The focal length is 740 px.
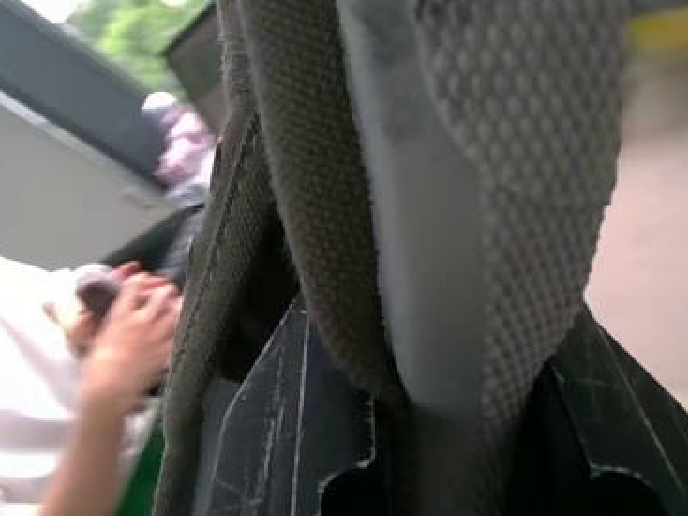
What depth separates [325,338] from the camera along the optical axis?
6.7 centimetres

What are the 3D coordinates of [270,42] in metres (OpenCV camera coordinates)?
(-0.006, -0.018, 0.063)

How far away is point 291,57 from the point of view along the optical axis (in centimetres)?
6.3

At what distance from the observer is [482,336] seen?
62mm

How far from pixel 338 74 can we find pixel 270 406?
29 millimetres

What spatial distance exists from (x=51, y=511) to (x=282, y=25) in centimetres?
77.7

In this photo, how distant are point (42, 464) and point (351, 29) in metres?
0.886

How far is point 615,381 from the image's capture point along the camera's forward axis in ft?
0.219

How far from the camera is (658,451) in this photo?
0.061m

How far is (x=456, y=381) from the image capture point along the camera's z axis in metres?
0.064

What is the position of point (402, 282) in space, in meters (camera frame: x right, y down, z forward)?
(0.005, 0.002, 0.062)

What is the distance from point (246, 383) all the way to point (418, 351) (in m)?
0.016

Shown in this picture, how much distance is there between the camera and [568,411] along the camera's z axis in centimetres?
6.4

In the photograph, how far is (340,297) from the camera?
0.214 ft

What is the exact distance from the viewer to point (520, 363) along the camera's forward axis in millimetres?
64

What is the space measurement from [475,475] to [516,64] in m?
0.037

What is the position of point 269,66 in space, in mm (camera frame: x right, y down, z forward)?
(-6, -16, 63)
